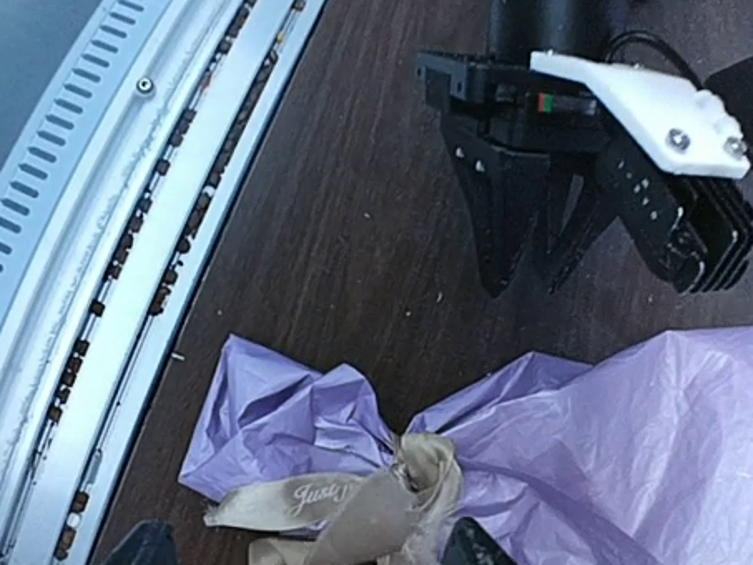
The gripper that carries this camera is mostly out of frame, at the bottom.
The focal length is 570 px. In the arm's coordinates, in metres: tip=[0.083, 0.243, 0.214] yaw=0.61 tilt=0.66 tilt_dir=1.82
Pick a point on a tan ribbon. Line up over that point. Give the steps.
Tan ribbon: pixel (384, 520)
Where the gripper would land: (208, 429)
Gap right in the image: about 0.075 m
Gap up in the image: about -0.041 m
Image right, in the arm's axes = (cos(yaw), sin(yaw)) = (cos(0.61), sin(0.61)) = (0.820, 0.573)
Image up, in the arm's axes = (-sin(yaw), cos(yaw)) = (-0.573, 0.820)
Move = gap right * image right + gap up * image up = 0.075 * (0.820, 0.573) + (-0.041) * (-0.573, 0.820) = (0.085, 0.009) m
New position = tip + move = (0.083, 0.243) + (0.085, 0.009) = (0.168, 0.252) m
Length of the move = sqrt(0.085^2 + 0.009^2) = 0.085 m
Lined up already (within 0.02 m)? 0.085 >= 0.02, so no
